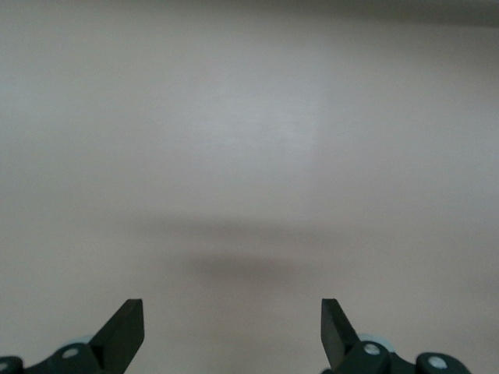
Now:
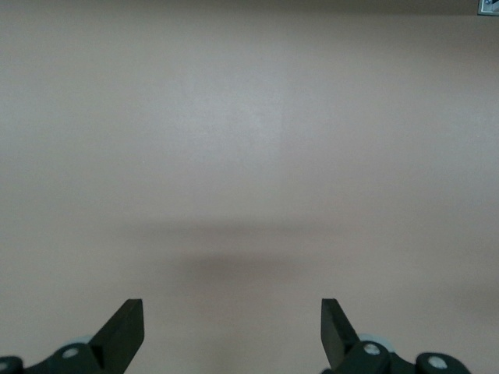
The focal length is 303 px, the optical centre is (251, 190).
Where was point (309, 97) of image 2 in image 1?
[348, 107]
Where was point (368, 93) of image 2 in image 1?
[413, 107]
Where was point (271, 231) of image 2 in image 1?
[297, 249]
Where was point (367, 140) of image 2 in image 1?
[409, 158]
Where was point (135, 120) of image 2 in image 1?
[161, 121]
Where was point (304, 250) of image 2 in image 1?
[331, 272]
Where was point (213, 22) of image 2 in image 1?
[251, 22]
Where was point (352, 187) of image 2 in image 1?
[388, 207]
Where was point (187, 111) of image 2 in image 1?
[217, 114]
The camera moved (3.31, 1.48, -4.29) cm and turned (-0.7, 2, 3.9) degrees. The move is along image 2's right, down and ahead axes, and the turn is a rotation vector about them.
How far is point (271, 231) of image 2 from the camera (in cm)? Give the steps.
Same point in image 1: (297, 249)
Lens distortion: small
Without the rotation = (297, 249) rotated by (0.7, -2, -3.9) degrees = (290, 242)
Shift in x = 290 - 271 = 19 px
Pixels from centre = 290 - 251 = 39 px
Depth = (focal length × move right - pixels from centre × move ahead) / shift = (303 × 3.31 - 39 × (-4.29)) / 19 = (1002.93 - (-167.31)) / 19 = 1170.24 / 19 = 61.6 cm
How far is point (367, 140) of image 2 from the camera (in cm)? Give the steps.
Same point in image 1: (409, 158)
Lens distortion: small
Without the rotation = (409, 158) rotated by (0.7, -2, -3.9) degrees = (393, 145)
Shift in x = 393 - 367 = 26 px
Pixels from centre = 393 - 251 = 142 px
Depth = (focal length × move right - pixels from centre × move ahead) / shift = (303 × 3.31 - 142 × (-4.29)) / 26 = (1002.93 - (-609.18)) / 26 = 1612.11 / 26 = 62.0 cm
